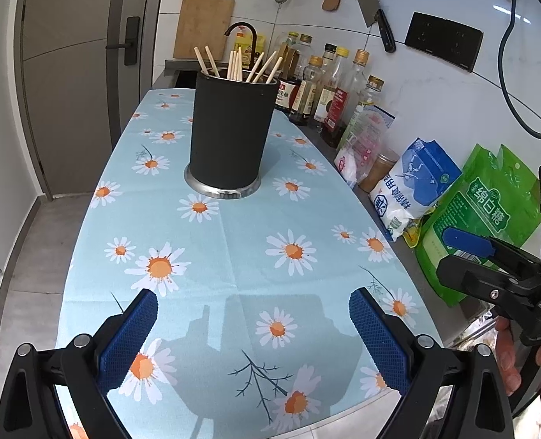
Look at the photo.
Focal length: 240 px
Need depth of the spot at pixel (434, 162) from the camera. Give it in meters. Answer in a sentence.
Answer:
In this image, the depth of the spot at pixel (434, 162) is roughly 0.302 m.
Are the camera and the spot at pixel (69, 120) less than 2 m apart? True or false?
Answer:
true
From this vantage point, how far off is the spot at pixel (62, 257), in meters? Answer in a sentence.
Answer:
From the lens, the spot at pixel (62, 257) is about 0.993 m away.
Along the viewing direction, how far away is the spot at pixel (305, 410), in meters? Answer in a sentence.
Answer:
The picture puts the spot at pixel (305, 410) at a depth of 0.157 m.
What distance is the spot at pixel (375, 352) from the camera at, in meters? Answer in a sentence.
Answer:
From where the picture was taken, the spot at pixel (375, 352) is about 0.081 m away.
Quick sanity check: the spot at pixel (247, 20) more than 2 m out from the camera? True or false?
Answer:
false
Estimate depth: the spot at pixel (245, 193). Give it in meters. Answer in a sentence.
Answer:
The estimated depth of the spot at pixel (245, 193) from the camera is 0.340 m.
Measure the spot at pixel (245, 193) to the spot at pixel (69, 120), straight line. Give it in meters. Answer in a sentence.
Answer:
Between the spot at pixel (245, 193) and the spot at pixel (69, 120), the distance is 1.408 m.
